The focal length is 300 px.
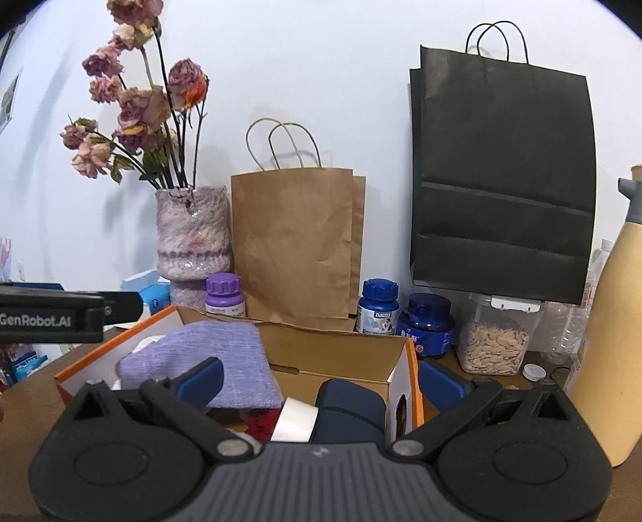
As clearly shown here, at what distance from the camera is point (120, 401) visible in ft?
0.226

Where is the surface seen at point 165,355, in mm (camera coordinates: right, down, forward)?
(-131, 55, 221)

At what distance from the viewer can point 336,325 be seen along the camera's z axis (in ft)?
1.434

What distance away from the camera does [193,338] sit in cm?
25.0

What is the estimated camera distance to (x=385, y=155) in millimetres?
427

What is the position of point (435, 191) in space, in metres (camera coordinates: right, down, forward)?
(0.136, -0.117, 0.324)

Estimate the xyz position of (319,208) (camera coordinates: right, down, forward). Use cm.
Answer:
(-0.4, -11.3, 40.4)

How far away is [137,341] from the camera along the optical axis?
31.5cm

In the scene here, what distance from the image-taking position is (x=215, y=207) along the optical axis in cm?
43.5

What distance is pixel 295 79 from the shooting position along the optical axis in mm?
418

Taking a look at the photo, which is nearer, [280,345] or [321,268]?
[280,345]

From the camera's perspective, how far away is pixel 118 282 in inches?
25.98

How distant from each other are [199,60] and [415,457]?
2.264ft

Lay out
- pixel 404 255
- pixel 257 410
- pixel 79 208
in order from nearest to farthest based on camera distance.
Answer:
pixel 257 410
pixel 404 255
pixel 79 208

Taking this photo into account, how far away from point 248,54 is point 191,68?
21.2 centimetres

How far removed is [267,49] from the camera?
16.07 inches

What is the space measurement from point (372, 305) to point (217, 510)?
1.342 ft

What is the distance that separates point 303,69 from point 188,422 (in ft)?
1.763

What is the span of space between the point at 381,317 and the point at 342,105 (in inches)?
13.51

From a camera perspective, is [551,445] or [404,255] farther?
[404,255]

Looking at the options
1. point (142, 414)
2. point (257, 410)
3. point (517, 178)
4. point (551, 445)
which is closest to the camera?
point (551, 445)

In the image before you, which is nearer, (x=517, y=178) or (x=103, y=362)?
(x=103, y=362)

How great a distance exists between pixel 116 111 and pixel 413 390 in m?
0.854
